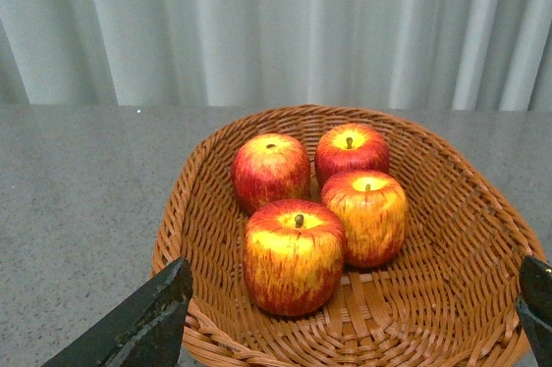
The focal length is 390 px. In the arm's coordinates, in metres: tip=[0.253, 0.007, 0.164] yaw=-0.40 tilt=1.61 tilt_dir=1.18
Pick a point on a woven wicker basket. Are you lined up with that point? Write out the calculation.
Woven wicker basket: pixel (462, 233)
Going straight down, the gripper lands: below the picture
Gap right in the picture ≈ 0.106 m
Gap up in the picture ≈ 0.165 m
Picture right, in the arm's axes = (cos(yaw), sin(yaw)) = (cos(-0.40), sin(-0.40)) = (0.921, -0.389)
Picture up, in the arm's axes = (-sin(yaw), cos(yaw)) = (0.389, 0.921)
Move = gap right × picture right + gap up × picture up = 0.106 × (0.921, -0.389) + 0.165 × (0.389, 0.921) = (0.162, 0.111) m
New position = tip + move = (0.253, 0.007) + (0.162, 0.111) = (0.415, 0.118) m
Length of the move = √(0.162² + 0.111²) = 0.196 m
Lined up (within 0.02 m)? 0.196 ≥ 0.02, so no
